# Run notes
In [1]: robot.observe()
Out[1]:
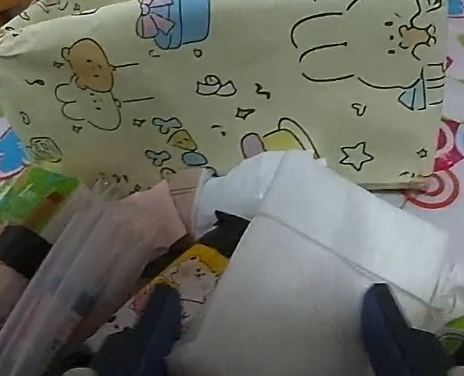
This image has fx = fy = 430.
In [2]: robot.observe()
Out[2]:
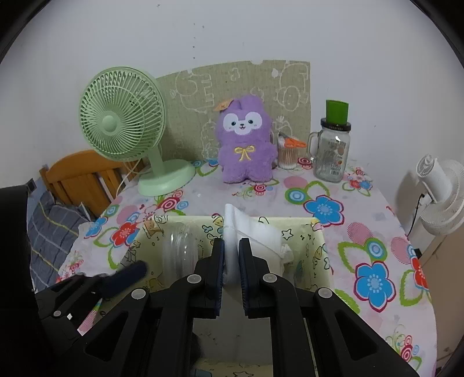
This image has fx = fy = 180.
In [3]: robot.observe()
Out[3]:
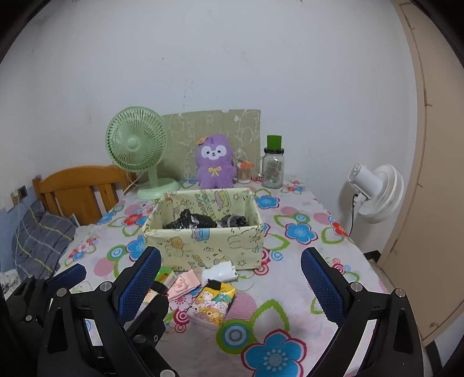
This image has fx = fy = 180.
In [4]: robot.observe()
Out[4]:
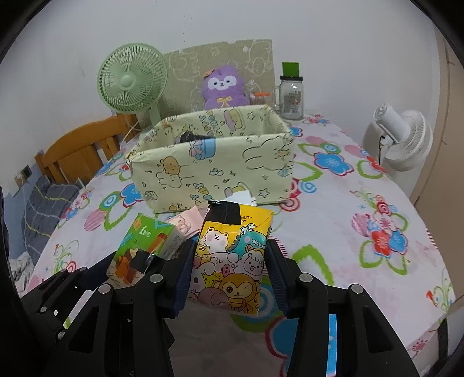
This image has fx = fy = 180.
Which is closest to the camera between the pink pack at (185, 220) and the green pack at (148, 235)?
the green pack
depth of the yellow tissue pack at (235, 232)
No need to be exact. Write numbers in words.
one hundred thirteen millimetres
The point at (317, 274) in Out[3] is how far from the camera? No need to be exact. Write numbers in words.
eighty-five millimetres
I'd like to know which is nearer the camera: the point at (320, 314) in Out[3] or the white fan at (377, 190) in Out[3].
the point at (320, 314) in Out[3]
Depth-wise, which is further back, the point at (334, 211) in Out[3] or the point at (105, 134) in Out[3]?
the point at (334, 211) in Out[3]
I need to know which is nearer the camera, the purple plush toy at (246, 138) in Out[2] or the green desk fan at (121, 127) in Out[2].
the green desk fan
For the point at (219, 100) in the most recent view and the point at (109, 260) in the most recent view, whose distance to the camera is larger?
the point at (219, 100) in the most recent view
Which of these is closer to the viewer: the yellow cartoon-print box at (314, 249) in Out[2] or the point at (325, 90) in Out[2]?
the yellow cartoon-print box at (314, 249) in Out[2]
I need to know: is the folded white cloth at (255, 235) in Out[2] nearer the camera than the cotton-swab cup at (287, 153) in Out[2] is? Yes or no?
yes
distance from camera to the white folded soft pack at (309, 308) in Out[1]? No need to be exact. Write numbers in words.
one hundred ten millimetres
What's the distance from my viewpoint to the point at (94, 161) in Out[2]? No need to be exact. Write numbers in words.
five hundred sixty-nine millimetres
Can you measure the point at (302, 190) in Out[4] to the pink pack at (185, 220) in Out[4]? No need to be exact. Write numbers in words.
one hundred sixty-seven millimetres
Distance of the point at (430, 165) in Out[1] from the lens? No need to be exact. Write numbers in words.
one hundred seventy-three millimetres
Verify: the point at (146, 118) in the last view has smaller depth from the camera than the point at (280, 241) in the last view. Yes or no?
no
